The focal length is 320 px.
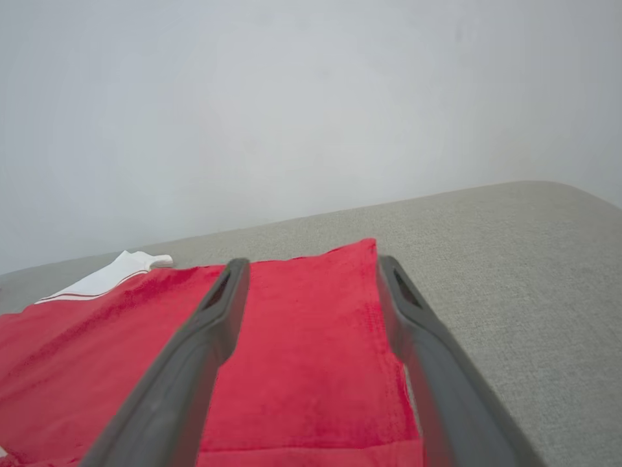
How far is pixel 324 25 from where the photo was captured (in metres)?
0.53

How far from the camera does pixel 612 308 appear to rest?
0.21m

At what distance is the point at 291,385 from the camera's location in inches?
8.27

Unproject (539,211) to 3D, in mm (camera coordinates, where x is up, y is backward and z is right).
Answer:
(26, -361, 270)

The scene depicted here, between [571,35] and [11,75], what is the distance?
0.98m

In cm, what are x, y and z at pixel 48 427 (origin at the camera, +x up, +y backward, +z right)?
(-14.6, -22.7, -19.8)

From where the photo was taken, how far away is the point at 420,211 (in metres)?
0.42

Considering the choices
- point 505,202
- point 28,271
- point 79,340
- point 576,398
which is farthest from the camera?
point 28,271

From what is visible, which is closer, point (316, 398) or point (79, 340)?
point (316, 398)

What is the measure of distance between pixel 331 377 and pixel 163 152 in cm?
57.5

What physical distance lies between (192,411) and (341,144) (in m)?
0.58

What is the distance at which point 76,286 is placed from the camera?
416 millimetres

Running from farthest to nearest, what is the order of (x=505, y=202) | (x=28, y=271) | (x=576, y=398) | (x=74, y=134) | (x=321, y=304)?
(x=74, y=134) → (x=28, y=271) → (x=505, y=202) → (x=321, y=304) → (x=576, y=398)

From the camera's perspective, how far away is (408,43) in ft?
1.74

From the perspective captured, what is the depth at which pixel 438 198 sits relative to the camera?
46.3 centimetres

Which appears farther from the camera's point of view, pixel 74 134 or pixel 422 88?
pixel 74 134

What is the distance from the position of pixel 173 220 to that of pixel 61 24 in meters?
0.38

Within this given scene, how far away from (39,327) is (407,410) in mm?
377

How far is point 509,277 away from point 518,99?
1.429 ft

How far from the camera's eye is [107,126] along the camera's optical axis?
618mm

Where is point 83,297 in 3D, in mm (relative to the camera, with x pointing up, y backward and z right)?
(-75, -374, -267)

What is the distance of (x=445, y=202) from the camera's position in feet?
1.43

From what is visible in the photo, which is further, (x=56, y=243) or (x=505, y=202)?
(x=56, y=243)
